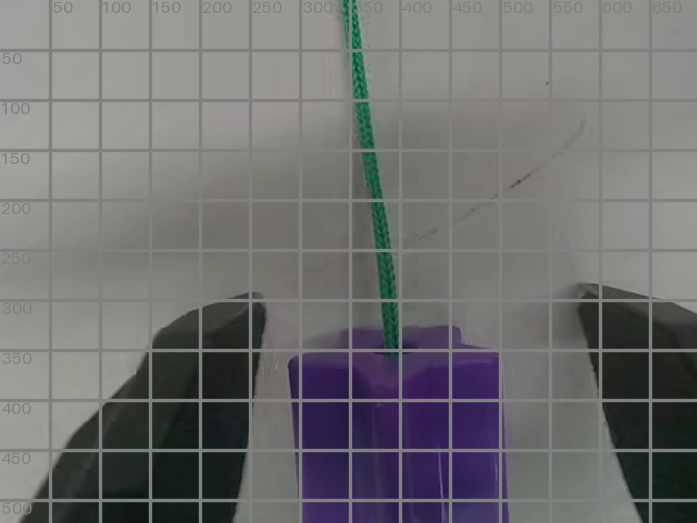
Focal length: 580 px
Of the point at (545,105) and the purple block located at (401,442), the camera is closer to the purple block located at (401,442).
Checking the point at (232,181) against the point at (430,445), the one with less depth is the point at (430,445).
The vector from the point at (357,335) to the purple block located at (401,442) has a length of 0.03 m.
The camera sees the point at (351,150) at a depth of 0.10 m.
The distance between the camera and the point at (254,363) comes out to 0.10 m.
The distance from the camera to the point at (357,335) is 0.11 m.
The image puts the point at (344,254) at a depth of 0.11 m.
